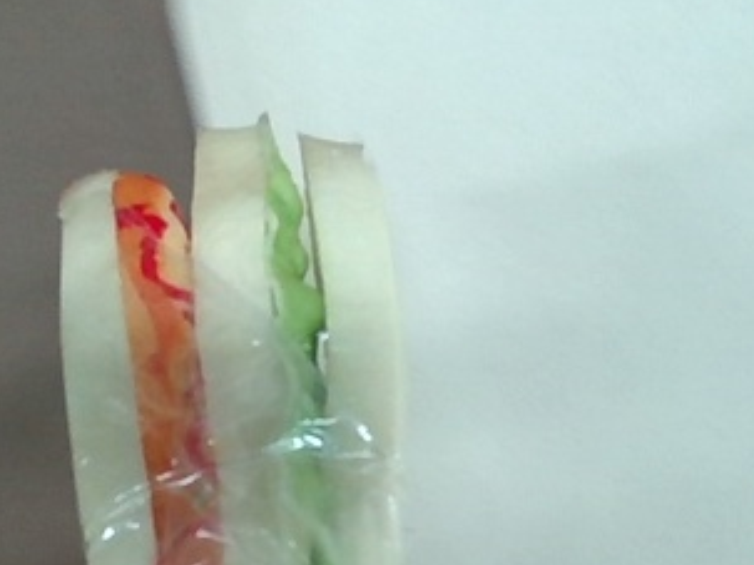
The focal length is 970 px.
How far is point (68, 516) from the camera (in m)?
0.29
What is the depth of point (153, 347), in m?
0.12
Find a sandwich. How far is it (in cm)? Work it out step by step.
Position in the image: (235, 526)
Edge pixels: (83, 541), (399, 529)
Span in pixels = sqrt((399 - 83)**2 + (541 - 529)**2) = 316 px
Physical span ~ 3.7 cm
Distance = focal length * physical span / span in pixels = 970 * 3.7 / 316 = 11.4 cm
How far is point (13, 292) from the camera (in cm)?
27.9
